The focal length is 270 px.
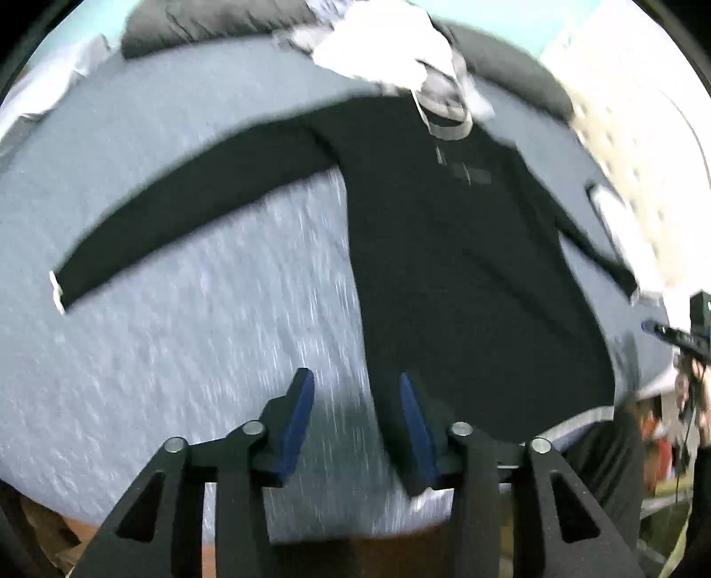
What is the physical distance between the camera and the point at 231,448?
0.223ft

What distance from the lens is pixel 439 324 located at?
241 millimetres

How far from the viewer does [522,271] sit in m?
0.30

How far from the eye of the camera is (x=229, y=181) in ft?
0.76

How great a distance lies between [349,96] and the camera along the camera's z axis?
348 mm

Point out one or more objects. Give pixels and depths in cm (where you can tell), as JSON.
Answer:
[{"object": "black long-sleeved sweatshirt", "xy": [467, 276], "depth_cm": 27.3}, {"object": "grey-blue bedspread", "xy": [200, 356], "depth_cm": 17.9}, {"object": "tufted headboard", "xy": [645, 156]}]

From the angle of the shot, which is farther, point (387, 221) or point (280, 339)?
point (387, 221)

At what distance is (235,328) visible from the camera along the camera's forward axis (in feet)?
0.64

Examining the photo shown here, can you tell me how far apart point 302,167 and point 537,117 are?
100.5 centimetres

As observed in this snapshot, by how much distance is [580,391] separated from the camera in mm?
263

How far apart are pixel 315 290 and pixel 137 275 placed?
0.534 feet

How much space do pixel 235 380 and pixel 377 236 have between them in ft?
0.60

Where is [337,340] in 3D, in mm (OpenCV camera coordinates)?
(-16, 30, 217)

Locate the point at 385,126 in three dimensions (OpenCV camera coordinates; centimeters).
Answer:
(3.8, -24.7, 32.5)

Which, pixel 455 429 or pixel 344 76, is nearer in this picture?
pixel 455 429

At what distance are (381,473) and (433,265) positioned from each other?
19.8 cm

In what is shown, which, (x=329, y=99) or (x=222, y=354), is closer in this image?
(x=222, y=354)

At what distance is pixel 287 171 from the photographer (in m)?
0.26
